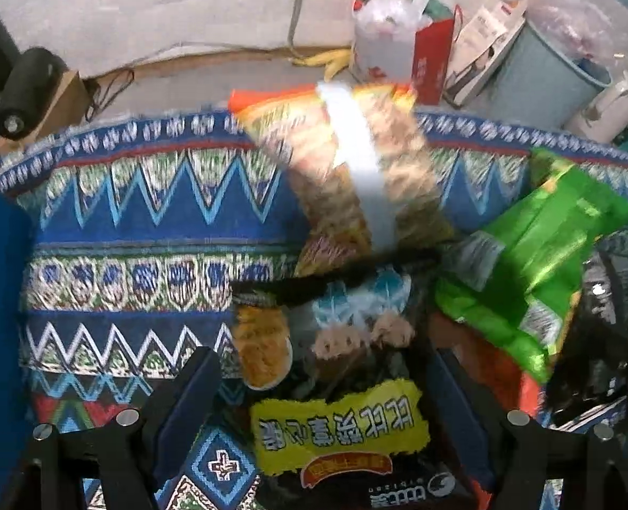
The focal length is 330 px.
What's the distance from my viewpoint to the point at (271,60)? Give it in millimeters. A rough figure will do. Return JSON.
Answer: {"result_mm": 677}
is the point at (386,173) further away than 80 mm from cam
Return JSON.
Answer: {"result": true}
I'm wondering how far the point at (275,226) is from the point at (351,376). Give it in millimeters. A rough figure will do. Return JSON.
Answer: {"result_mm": 79}
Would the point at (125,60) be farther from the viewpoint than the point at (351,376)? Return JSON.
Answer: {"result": true}
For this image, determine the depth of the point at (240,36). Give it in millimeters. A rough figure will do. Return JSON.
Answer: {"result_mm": 612}
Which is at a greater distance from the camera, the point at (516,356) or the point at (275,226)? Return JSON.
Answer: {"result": "point at (275,226)"}
